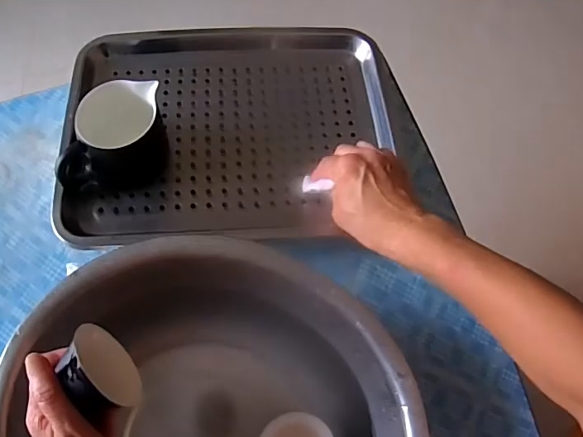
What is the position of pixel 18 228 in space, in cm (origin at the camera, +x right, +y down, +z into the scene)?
(-29.2, 1.1, 48.6)

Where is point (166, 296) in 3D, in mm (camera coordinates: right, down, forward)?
(-104, 65, 412)

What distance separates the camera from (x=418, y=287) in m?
0.51

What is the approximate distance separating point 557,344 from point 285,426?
22.0 cm

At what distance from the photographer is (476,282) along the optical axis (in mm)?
353

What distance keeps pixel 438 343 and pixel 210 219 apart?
0.26m

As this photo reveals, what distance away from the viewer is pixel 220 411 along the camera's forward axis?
1.398 ft

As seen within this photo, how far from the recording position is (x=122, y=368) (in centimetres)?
31.7

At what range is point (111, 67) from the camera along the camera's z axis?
1.805 feet

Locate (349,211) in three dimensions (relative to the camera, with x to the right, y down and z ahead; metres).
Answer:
(0.048, -0.006, 0.421)

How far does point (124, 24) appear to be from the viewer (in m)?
1.32

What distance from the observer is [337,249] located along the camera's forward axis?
0.51 metres

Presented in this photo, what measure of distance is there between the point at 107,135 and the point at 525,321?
1.248 feet

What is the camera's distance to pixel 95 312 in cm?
39.2

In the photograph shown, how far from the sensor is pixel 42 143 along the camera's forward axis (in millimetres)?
531

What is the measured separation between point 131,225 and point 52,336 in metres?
0.14
